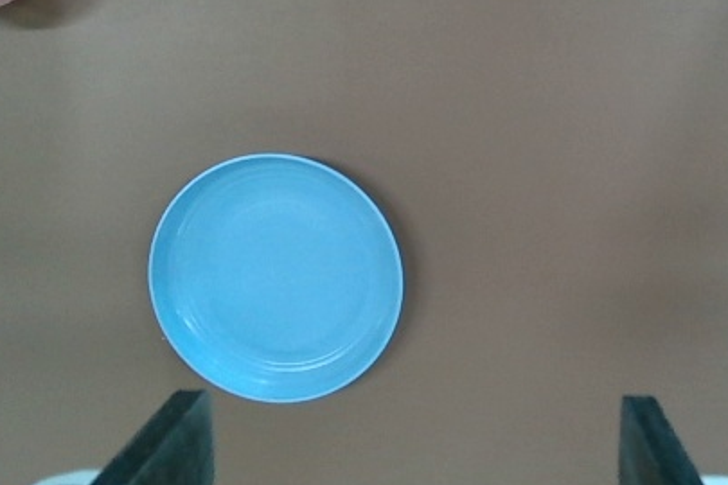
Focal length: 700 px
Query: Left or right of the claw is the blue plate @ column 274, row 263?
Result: left
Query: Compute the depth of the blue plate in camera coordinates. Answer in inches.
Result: 21.9 inches
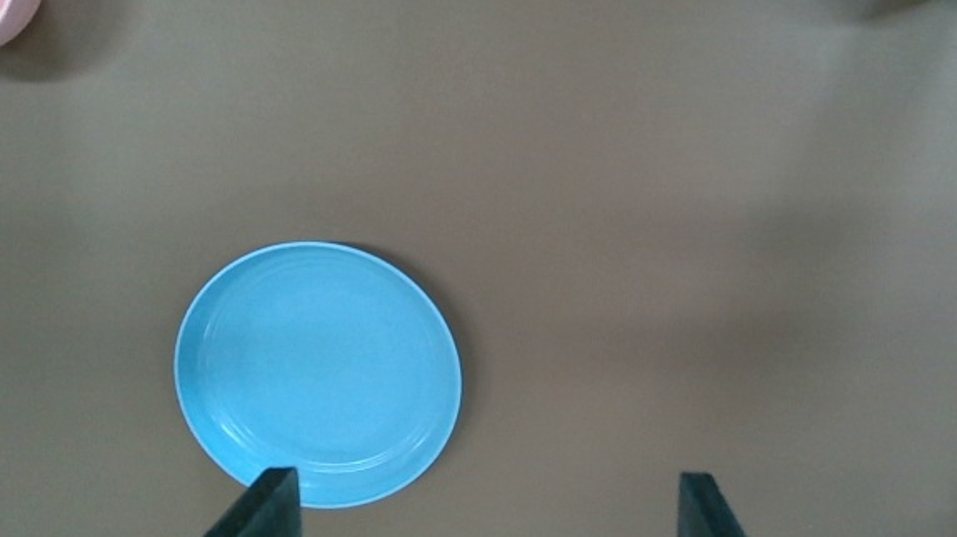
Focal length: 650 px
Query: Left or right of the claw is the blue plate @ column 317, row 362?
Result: left
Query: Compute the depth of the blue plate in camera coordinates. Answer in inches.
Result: 18.4 inches
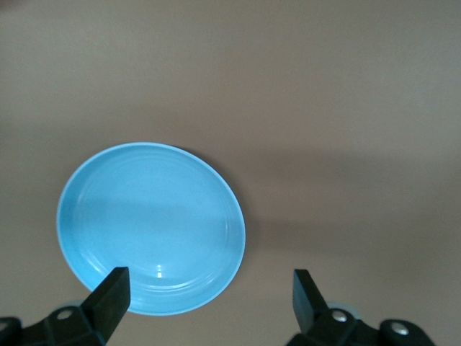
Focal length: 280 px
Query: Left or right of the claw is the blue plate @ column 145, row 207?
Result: left
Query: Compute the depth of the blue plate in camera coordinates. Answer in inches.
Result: 12.1 inches
